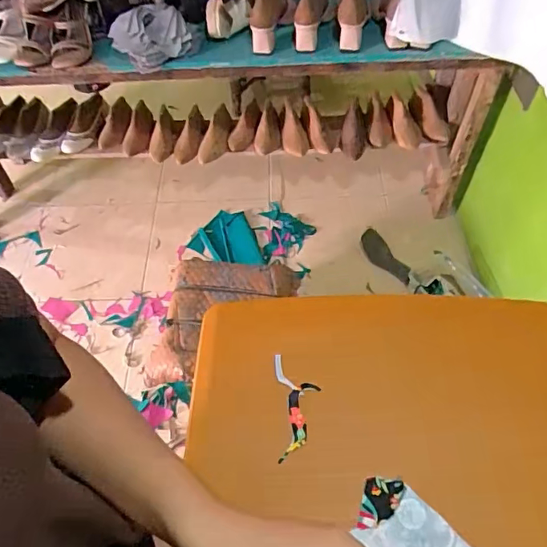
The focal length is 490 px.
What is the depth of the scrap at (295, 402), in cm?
55.7
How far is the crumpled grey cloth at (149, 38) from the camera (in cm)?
114.7
